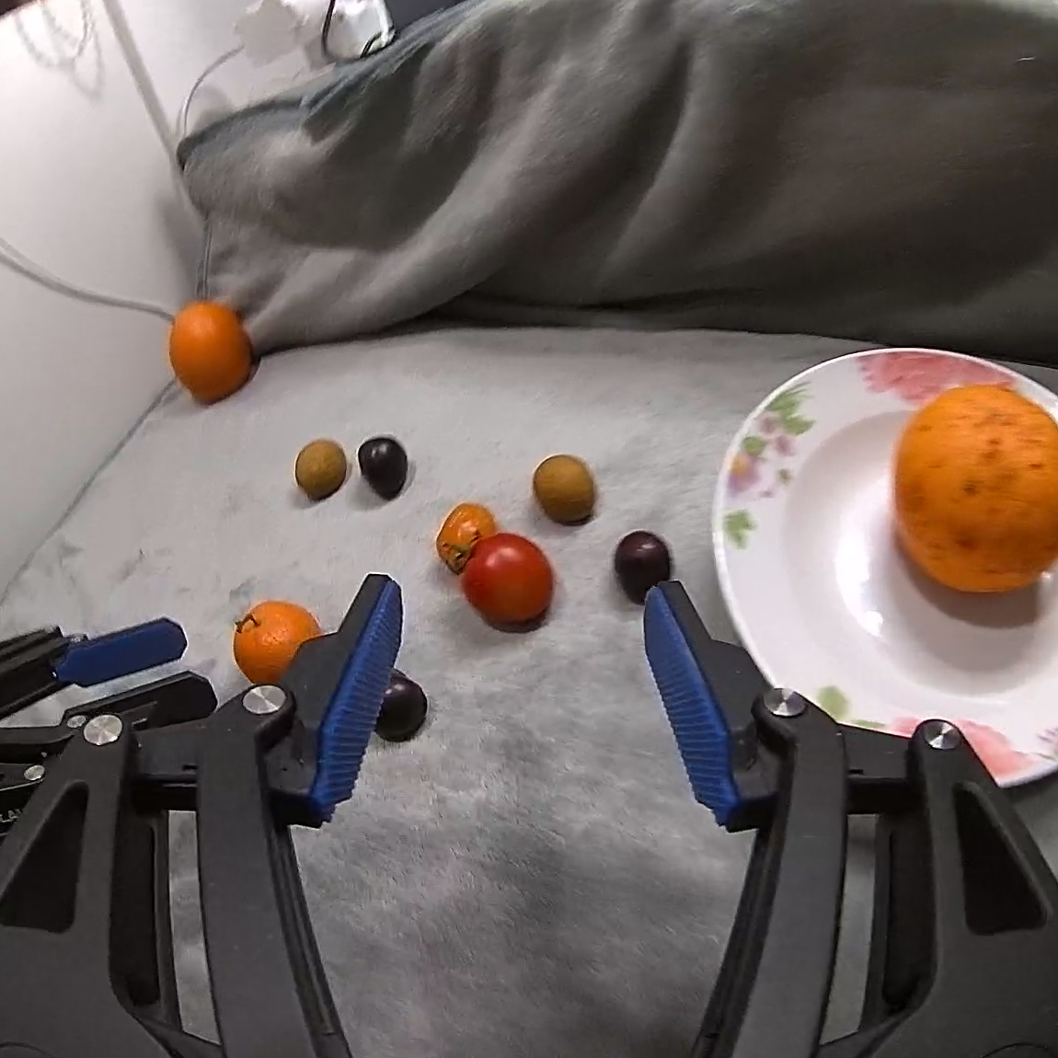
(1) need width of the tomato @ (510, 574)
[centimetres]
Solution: 3.2 cm
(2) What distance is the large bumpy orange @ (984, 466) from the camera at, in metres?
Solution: 0.122 m
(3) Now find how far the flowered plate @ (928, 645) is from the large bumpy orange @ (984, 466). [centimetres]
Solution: 6.2 cm
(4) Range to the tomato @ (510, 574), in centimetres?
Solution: 18.8 cm
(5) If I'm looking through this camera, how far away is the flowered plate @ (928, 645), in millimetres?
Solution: 141 mm
